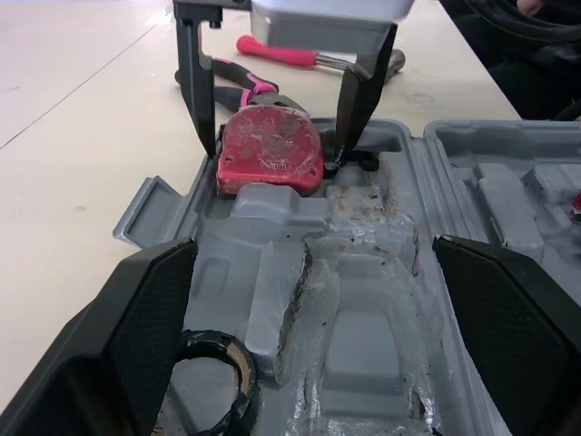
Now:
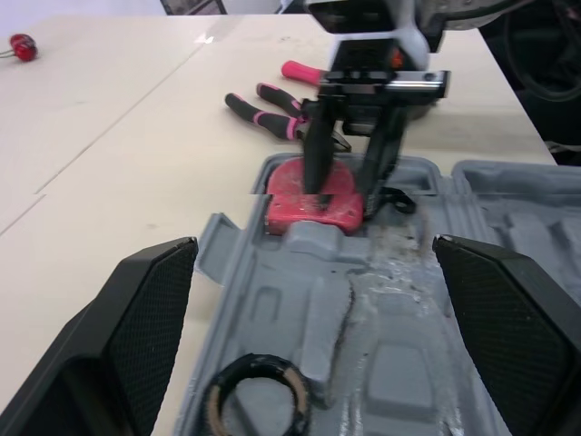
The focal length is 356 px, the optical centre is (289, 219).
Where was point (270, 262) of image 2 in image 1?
[219, 232]
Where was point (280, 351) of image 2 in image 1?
[226, 326]
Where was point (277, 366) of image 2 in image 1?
[218, 342]
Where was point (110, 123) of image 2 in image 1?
[49, 103]
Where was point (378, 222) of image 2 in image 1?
[338, 181]
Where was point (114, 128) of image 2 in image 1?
[54, 108]
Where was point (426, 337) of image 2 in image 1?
[392, 300]
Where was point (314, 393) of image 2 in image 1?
[261, 370]
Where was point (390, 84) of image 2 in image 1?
moved
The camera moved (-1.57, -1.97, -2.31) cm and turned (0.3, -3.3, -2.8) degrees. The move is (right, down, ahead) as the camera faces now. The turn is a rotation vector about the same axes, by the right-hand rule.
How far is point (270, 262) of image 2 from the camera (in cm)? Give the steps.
In image 1: (219, 232)
Lens distortion: small
Without the rotation = (219, 232) rotated by (-0.3, 3.3, 2.8) degrees = (239, 231)
Disparity in x = 239 − 270 = -31 px
Pixels from centre = 239 − 289 = -50 px
Depth = (focal length × move right − pixels from centre × move ahead) / disparity = (356 × (-1.57) − (-50) × (-2.31)) / (-31) = (-558.92 − 115.5) / (-31) = -674.42 / (-31) = 21.8 cm
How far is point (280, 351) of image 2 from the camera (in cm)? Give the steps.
In image 1: (226, 326)
Lens distortion: small
Without the rotation = (226, 326) rotated by (-0.3, 3.3, 2.8) degrees = (242, 324)
Disparity in x = 242 − 280 = -38 px
Pixels from centre = 242 − 289 = -47 px
Depth = (focal length × move right − pixels from centre × move ahead) / disparity = (356 × (-1.57) − (-47) × (-2.31)) / (-38) = (-558.92 − 108.57) / (-38) = -667.49 / (-38) = 17.6 cm
